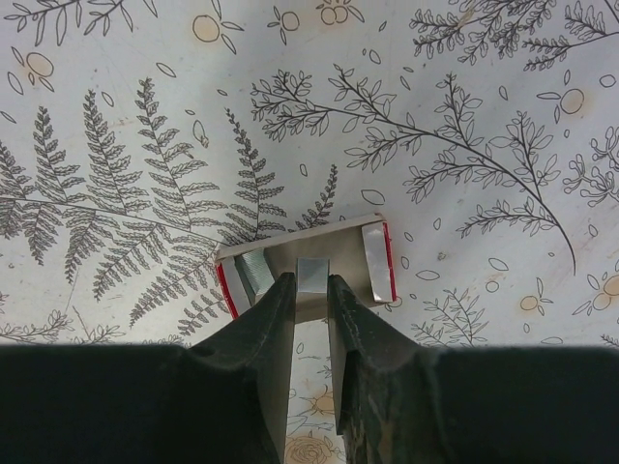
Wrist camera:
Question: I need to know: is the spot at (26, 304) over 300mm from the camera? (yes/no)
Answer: no

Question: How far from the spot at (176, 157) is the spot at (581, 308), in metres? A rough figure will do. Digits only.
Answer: 0.20

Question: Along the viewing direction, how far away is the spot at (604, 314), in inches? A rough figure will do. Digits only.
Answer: 7

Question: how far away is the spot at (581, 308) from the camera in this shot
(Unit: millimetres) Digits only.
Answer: 180

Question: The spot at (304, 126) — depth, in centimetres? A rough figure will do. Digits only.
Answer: 14

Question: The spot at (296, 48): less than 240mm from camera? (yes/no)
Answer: yes

